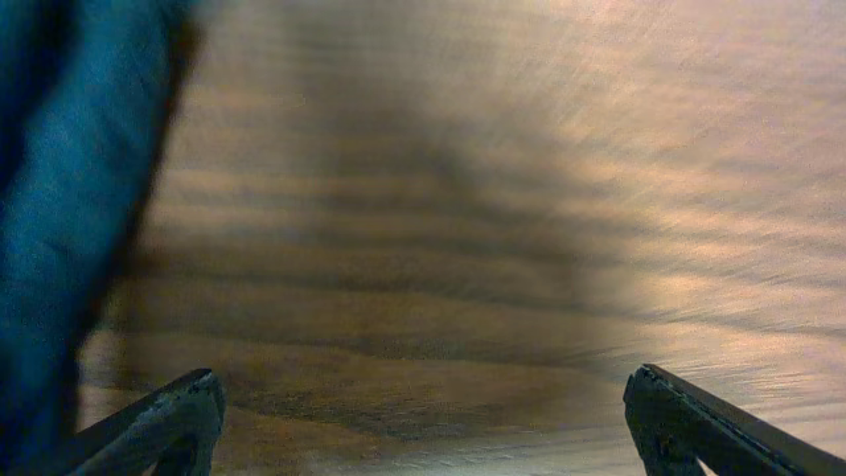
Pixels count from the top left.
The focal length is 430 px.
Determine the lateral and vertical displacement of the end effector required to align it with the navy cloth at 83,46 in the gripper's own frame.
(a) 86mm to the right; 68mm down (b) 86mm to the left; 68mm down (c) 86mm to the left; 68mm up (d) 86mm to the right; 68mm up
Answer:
c
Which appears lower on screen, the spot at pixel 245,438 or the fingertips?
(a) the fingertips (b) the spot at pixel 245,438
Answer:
b
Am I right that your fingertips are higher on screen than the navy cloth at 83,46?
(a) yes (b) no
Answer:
b
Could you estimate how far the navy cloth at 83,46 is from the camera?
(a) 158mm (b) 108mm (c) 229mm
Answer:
b
